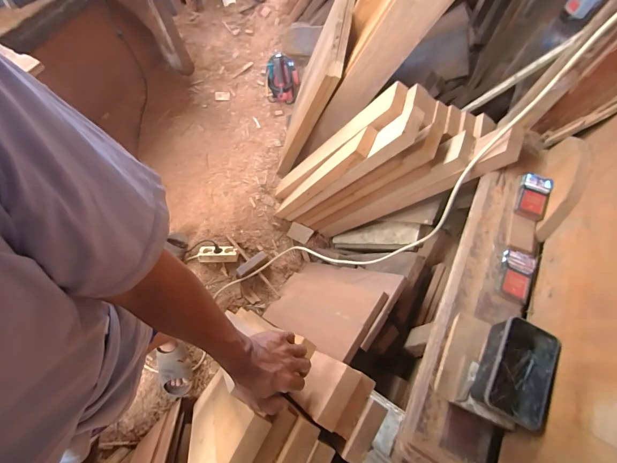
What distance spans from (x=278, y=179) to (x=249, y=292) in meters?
0.530

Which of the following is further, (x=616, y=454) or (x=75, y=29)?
(x=75, y=29)

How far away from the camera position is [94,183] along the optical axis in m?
0.237

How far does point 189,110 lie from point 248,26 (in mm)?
619

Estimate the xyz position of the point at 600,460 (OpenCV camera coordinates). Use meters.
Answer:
(0.327, 0.257, 0.365)

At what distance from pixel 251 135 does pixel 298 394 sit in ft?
4.196

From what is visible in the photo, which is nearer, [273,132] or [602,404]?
[602,404]

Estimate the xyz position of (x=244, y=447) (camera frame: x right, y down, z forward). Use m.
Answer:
(-0.100, 0.338, 0.511)

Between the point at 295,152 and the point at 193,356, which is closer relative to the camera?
the point at 193,356

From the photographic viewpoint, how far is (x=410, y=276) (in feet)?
3.148

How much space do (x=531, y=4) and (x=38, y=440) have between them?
4.896 ft

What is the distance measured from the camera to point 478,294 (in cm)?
61.8

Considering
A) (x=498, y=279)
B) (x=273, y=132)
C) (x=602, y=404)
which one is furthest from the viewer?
(x=273, y=132)

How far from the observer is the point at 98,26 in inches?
48.93

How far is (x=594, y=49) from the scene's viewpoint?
0.582 meters

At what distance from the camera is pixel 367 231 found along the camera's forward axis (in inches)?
50.62

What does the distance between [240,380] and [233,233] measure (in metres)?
0.948

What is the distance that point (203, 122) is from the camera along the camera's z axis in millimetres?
1654

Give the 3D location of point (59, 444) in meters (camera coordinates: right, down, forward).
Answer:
(-0.256, 0.219, 0.335)

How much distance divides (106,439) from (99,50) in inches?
56.45

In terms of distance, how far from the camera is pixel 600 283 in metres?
0.473

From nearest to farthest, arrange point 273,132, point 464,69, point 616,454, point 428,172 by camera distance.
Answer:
point 616,454, point 428,172, point 464,69, point 273,132

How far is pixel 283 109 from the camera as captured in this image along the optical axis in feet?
5.486
